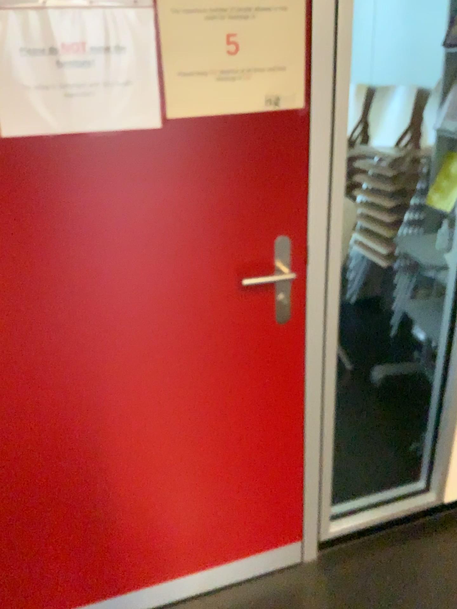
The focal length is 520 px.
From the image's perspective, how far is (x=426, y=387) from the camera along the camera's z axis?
98.4 inches

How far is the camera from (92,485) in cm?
133

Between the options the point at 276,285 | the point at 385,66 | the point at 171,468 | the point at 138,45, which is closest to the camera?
the point at 138,45

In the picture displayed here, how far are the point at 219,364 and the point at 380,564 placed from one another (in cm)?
95

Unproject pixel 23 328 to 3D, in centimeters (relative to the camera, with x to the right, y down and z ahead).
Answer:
(-44, 7, 112)

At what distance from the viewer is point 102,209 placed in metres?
1.07

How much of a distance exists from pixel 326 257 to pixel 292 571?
106 centimetres

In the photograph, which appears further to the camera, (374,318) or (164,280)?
(374,318)

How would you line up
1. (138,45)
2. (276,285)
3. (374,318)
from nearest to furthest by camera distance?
(138,45), (276,285), (374,318)

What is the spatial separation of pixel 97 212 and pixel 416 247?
6.59 feet

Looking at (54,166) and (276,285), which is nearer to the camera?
(54,166)

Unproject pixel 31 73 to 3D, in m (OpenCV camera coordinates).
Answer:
(-0.36, -0.41, 0.94)

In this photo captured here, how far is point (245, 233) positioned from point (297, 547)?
108cm

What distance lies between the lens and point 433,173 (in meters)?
2.64

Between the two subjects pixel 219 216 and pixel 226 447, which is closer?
pixel 219 216

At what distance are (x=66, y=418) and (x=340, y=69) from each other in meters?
1.00

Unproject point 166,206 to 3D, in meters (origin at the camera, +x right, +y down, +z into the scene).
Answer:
(-0.13, -0.19, 1.11)

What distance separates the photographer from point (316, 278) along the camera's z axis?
1290mm

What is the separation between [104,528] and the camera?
1400 mm

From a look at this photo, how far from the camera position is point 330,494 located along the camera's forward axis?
6.40ft

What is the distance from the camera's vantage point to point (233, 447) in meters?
1.43

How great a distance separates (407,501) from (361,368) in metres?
1.04

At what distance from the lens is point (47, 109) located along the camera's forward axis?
0.97 metres
